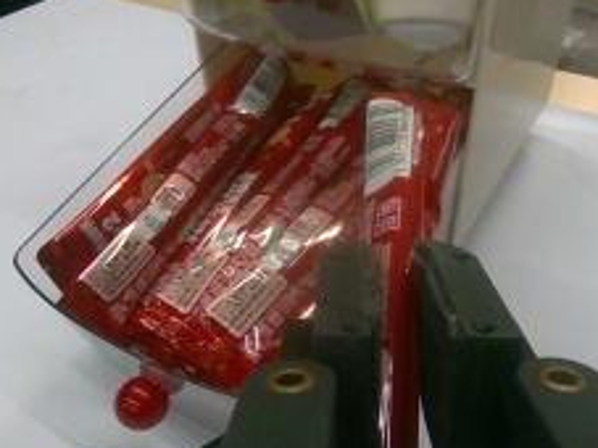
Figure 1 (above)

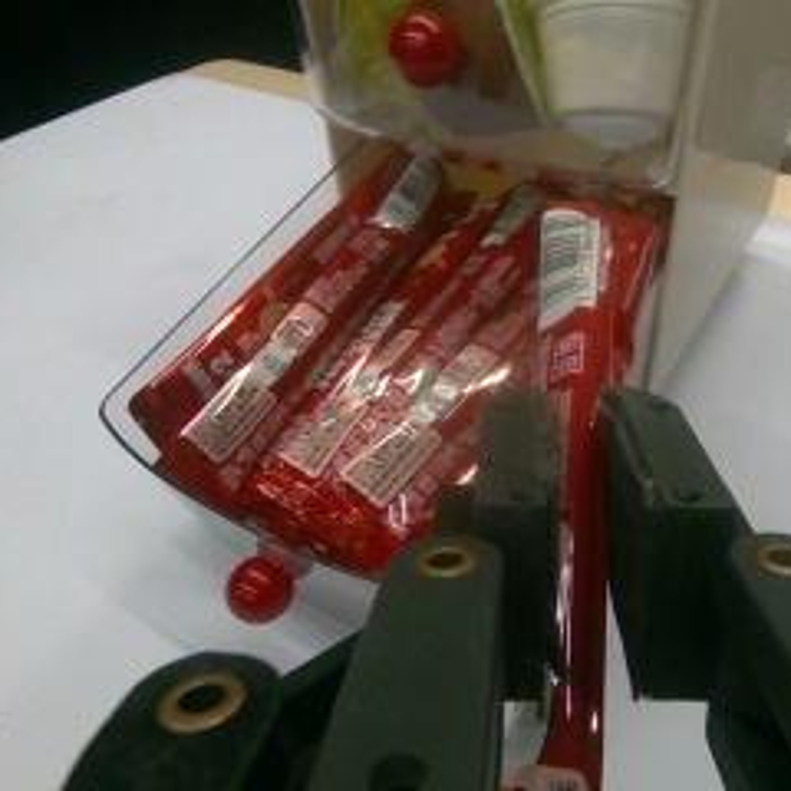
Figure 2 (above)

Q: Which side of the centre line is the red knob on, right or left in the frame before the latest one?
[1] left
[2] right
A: [1] left
